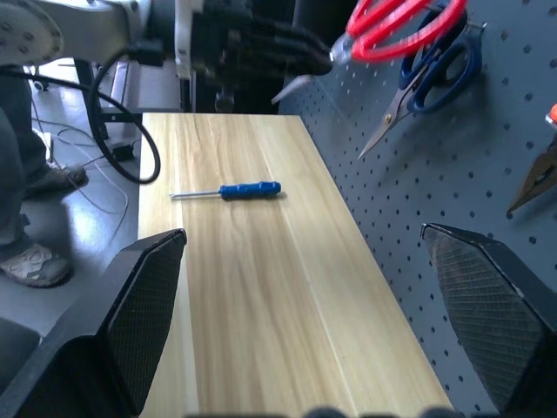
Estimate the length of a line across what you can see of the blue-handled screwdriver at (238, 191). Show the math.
True size ≈ 14.8 cm
Edge pixels: (170, 196), (280, 189)
Size in the image = √((280 − 170)² + (196 − 189)²) = 110 px
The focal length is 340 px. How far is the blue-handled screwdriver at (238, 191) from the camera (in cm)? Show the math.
Distance from the camera = focal length × true size ÷ size in the image = 340 × 14.8 ÷ 110 = 45.7 cm
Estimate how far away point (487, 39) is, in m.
0.256
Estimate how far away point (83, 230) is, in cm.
126.2
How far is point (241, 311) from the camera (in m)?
0.352
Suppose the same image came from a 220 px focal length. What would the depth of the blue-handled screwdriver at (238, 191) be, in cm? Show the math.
Distance from the camera = focal length × true size ÷ size in the image = 220 × 14.8 ÷ 110 = 29.6 cm
